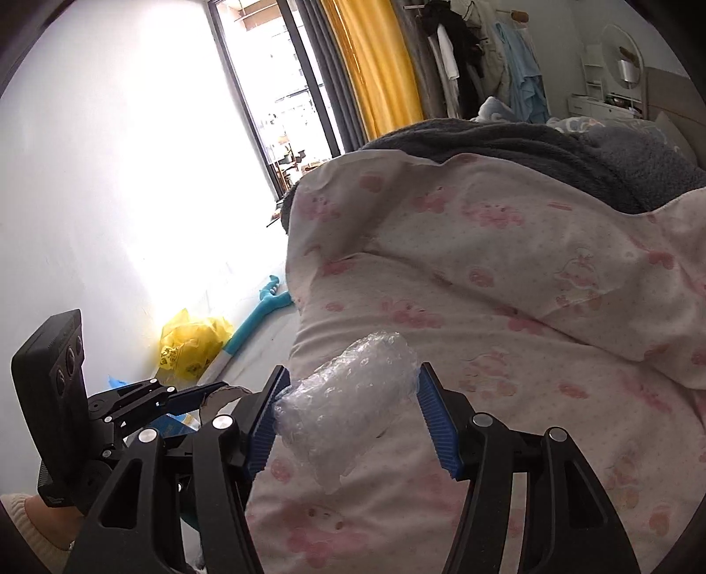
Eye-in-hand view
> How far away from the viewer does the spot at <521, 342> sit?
The camera is 0.215 m from the spot at <521, 342>.
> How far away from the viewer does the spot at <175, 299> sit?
The camera is 1.063 m from the spot at <175, 299>.
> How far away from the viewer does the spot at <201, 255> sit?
The camera is 1.274 m from the spot at <201, 255>.
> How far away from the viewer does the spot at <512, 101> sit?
The camera is 1.256 m from the spot at <512, 101>.
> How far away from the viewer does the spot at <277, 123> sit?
The camera is 2.183 m from the spot at <277, 123>.
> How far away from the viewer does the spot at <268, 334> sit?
The camera is 1.023 m from the spot at <268, 334>.
